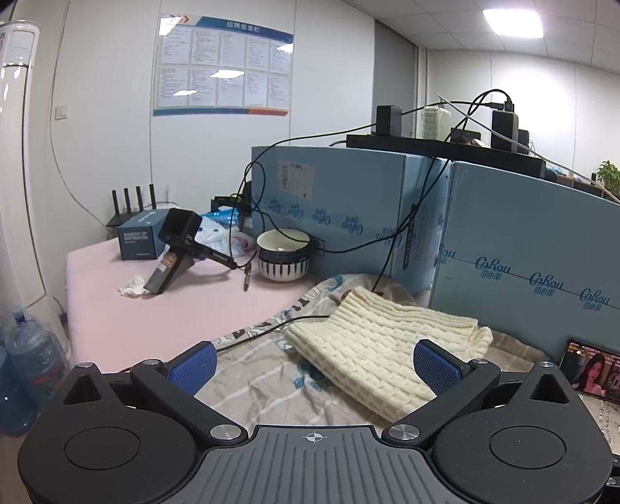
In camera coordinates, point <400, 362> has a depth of 33 centimeters.
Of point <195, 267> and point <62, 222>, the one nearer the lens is point <195, 267>.
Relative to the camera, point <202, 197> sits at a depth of 211 centimeters.
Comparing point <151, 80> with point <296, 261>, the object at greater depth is point <151, 80>.
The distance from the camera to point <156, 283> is 55 centimeters.
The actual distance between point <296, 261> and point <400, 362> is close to 33 centimeters.
